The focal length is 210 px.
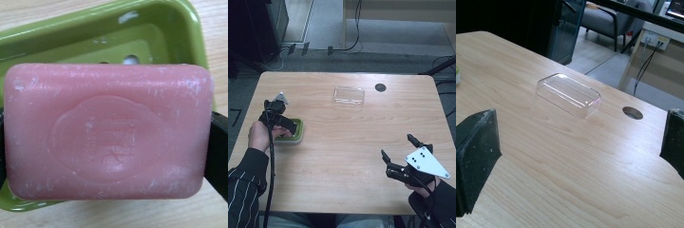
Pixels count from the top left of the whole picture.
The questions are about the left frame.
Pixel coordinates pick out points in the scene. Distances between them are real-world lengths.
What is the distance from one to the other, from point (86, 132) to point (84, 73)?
0.019 meters

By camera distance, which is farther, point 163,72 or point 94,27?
point 94,27

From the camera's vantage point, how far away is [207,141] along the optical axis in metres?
0.078

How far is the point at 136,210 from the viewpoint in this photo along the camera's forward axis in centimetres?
15.4

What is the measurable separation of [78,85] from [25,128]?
22mm

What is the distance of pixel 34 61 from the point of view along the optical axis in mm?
114

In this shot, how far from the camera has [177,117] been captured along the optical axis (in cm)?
7.0

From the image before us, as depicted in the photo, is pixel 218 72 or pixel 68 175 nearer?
pixel 68 175

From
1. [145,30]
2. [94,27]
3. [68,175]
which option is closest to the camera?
[68,175]

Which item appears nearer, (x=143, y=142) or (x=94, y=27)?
(x=143, y=142)

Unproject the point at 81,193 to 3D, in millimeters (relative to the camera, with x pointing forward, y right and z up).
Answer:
(70, -11, -27)

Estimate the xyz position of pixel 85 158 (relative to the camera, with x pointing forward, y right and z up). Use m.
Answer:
(0.068, -0.010, -0.015)

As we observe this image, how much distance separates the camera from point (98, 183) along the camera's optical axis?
0.070 m

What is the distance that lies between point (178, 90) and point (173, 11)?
0.055 metres

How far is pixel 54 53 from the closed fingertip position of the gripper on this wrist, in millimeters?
49

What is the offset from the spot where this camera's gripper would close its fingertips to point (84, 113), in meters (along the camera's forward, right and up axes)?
(-0.049, 0.000, 0.008)

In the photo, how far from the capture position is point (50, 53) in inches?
4.53

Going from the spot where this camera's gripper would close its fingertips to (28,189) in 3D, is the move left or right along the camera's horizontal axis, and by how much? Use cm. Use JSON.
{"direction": "left", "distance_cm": 2.0}

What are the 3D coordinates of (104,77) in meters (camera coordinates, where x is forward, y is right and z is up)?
(0.063, -0.003, 0.011)

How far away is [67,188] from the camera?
0.069 metres

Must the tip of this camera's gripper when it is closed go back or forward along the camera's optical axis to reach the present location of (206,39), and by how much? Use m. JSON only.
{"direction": "forward", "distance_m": 0.032}

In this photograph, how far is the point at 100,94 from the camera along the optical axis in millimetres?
63

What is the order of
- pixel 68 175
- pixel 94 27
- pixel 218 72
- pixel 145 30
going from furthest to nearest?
pixel 218 72, pixel 145 30, pixel 94 27, pixel 68 175

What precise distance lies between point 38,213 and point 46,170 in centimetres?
9.7

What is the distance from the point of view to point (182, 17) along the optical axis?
10.3cm

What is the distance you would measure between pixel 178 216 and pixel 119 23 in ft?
0.457
